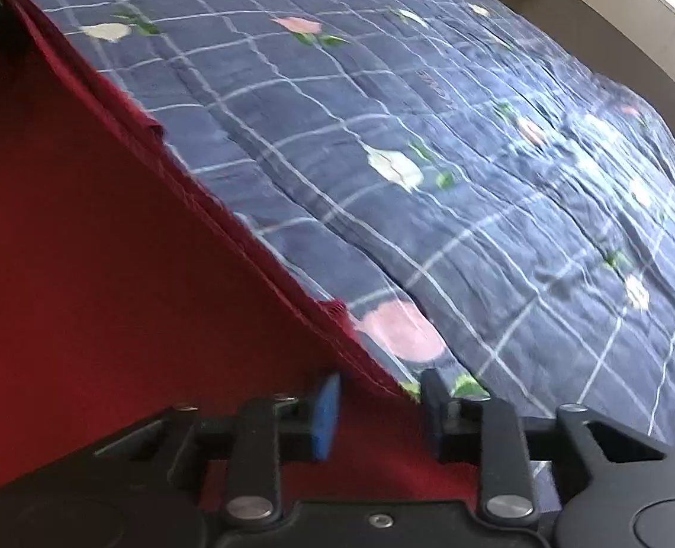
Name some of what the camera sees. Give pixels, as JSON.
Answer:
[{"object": "beige window ledge", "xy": [671, 38]}]

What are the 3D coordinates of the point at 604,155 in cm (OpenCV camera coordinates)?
(37.4, -16.9, 52.8)

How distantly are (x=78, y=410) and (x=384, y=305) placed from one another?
0.164 m

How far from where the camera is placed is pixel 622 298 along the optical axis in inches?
13.21

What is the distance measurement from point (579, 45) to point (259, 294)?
1.708 meters

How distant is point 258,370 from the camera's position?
155 mm

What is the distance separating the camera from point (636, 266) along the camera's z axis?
38.0 cm

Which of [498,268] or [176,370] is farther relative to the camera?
[498,268]

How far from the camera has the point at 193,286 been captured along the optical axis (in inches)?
6.51

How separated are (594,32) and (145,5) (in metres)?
1.558

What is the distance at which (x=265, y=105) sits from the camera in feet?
1.063

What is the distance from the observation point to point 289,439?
3.39 inches

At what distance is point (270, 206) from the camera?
0.267m

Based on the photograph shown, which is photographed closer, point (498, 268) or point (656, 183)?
point (498, 268)

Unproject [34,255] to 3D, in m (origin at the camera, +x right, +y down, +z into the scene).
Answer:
(-0.128, -0.007, 0.154)

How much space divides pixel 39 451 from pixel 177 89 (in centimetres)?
26.9

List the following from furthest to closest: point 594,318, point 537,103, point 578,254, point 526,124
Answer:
point 537,103 → point 526,124 → point 578,254 → point 594,318

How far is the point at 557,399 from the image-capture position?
0.247 metres
